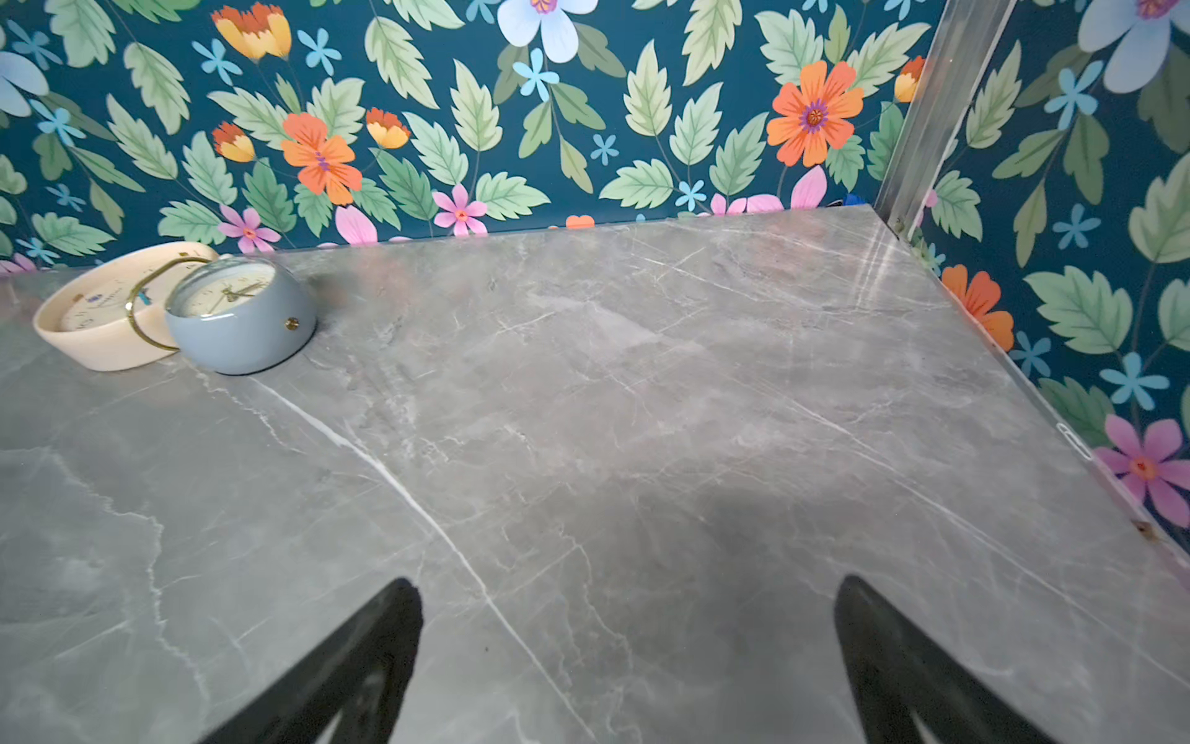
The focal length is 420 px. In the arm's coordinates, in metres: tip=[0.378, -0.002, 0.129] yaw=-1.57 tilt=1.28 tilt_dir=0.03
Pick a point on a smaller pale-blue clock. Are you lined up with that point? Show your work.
Smaller pale-blue clock: at (242, 318)
Where the gripper would land if lowered straight down: (641, 702)
Offset right in the picture ≈ -0.276 m
Offset up in the picture ≈ 0.204 m
Picture right, in the arm's axes = (cos(yaw), sin(yaw)) = (cos(-1.57), sin(-1.57)) = (0.001, -1.000)
Picture up, in the arm's axes = (-sin(yaw), cos(yaw)) = (1.000, 0.001)
Move = offset right · picture right + offset up · picture up = -0.276 · (0.001, -1.000) + 0.204 · (1.000, 0.001) = (0.204, 0.276) m
Goal = tip + move = (0.378, -0.002) + (0.204, 0.276) = (0.582, 0.274) m
Length of the move = √(0.204² + 0.276²) = 0.343 m
Lined up (within 0.02 m)? 0.343 ≥ 0.02, so no
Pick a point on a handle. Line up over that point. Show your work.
Handle: at (158, 347)
Where the gripper would land if lowered straight down: (641, 702)
Offset right in the picture ≈ -0.377 m
Offset up in the picture ≈ 0.218 m
Picture right, in the arm's axes = (cos(yaw), sin(yaw)) = (cos(-1.57), sin(-1.57)) = (0.001, -1.000)
Picture up, in the arm's axes = (-sin(yaw), cos(yaw)) = (1.000, 0.001)
Move = offset right · picture right + offset up · picture up = -0.377 · (0.001, -1.000) + 0.218 · (1.000, 0.001) = (0.218, 0.377) m
Goal = tip + move = (0.378, -0.002) + (0.218, 0.377) = (0.596, 0.375) m
Length of the move = √(0.218² + 0.377²) = 0.435 m
Already lined up (within 0.02 m)? 0.435 ≥ 0.02, so no
